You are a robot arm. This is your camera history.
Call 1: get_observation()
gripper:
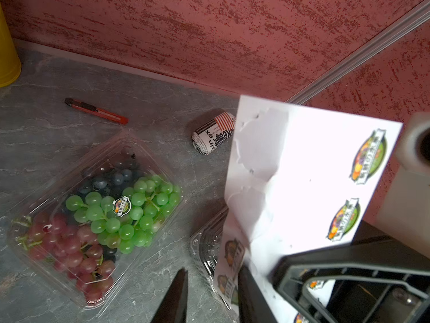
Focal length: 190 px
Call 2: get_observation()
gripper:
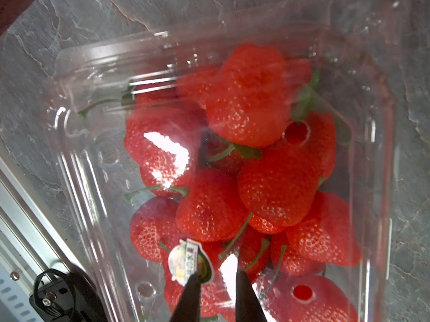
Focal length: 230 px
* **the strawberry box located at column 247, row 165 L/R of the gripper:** right
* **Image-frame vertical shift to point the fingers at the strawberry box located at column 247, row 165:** up
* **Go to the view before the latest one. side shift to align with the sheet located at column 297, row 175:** right by 3.4 centimetres
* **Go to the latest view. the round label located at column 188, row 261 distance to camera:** 9.5 centimetres
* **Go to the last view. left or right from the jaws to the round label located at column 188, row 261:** left
